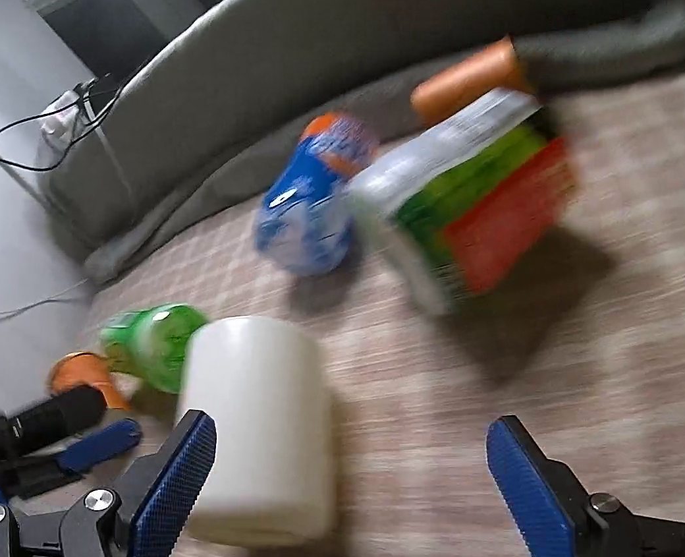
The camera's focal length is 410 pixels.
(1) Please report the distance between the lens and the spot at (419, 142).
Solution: 18.3 cm
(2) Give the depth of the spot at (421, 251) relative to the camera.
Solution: 16.3 cm
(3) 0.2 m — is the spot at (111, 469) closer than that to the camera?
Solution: Nope
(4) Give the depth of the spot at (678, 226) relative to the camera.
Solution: 16.3 cm
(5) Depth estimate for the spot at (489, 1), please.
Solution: 28.4 cm
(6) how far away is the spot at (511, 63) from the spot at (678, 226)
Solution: 15.0 cm
